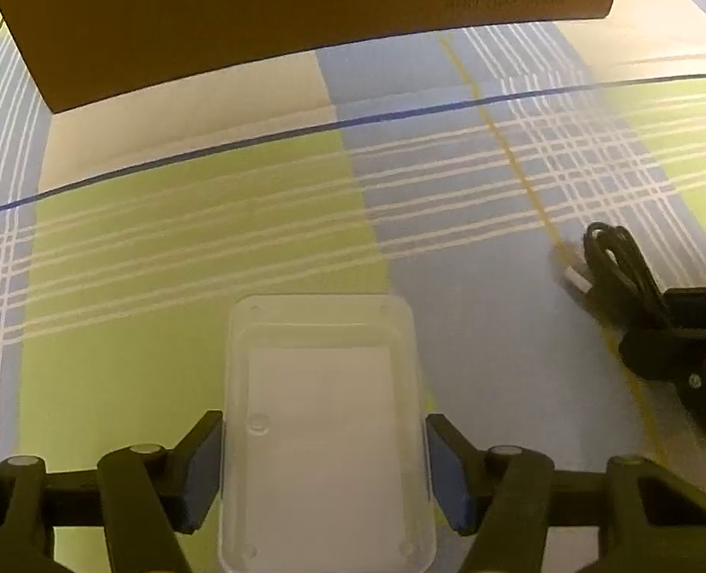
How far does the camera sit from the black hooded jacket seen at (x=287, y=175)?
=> This image doesn't seem to have a black hooded jacket in it.
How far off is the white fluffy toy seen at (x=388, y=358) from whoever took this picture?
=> This photo doesn't show any white fluffy toy.
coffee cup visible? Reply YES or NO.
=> NO
Locate a checked cloth with one point.
=> (x=191, y=232)
